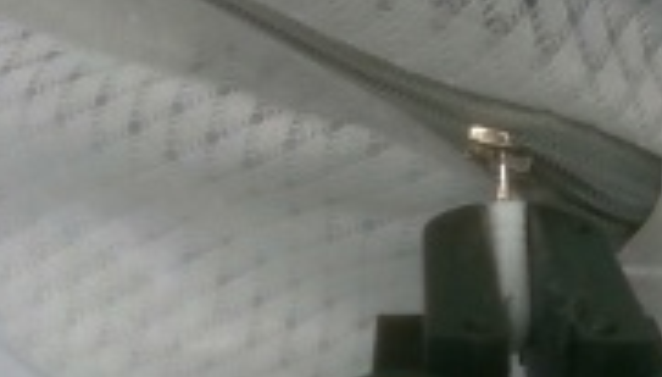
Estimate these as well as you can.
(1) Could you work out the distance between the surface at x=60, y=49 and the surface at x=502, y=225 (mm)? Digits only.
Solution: 73
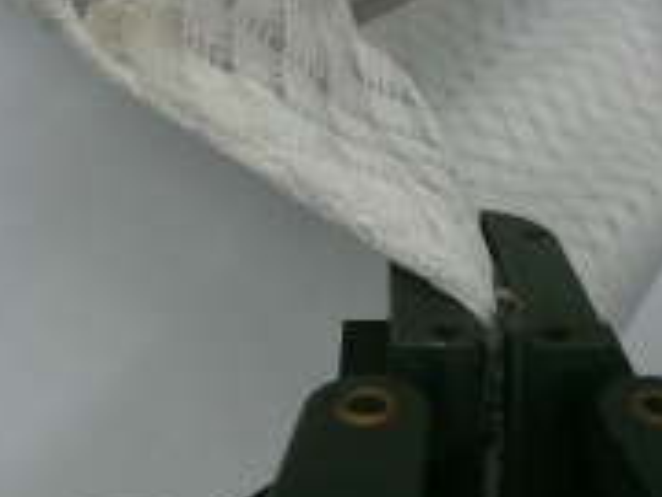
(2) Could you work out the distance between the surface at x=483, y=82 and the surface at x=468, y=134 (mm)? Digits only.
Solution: 14
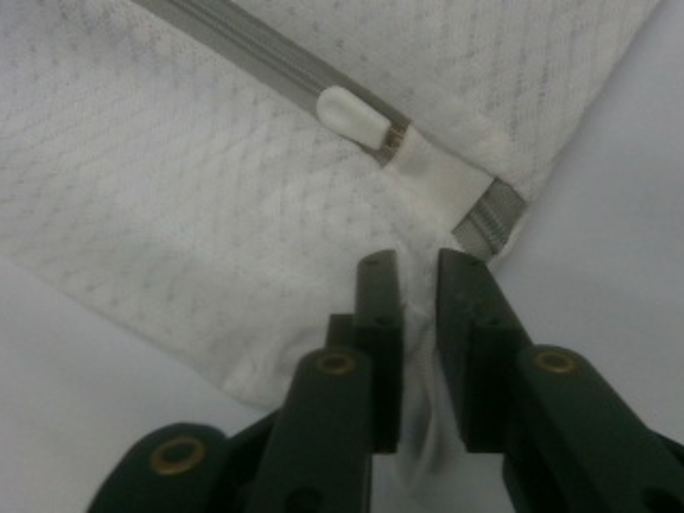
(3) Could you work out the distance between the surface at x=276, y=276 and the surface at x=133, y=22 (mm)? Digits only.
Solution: 77
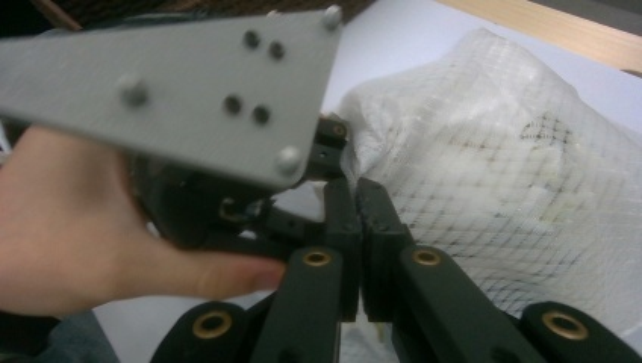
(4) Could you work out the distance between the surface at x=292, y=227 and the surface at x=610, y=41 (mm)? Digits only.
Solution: 397
